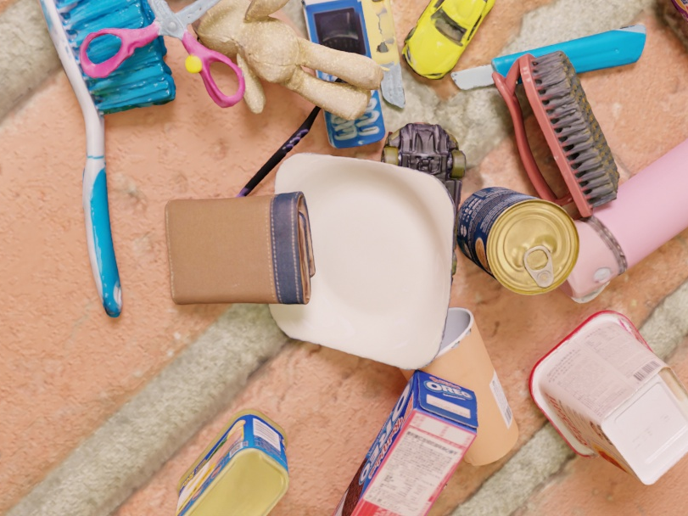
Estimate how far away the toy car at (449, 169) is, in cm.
66.4
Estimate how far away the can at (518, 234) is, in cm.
65.0
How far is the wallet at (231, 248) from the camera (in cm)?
62.4
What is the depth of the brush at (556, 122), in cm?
67.0
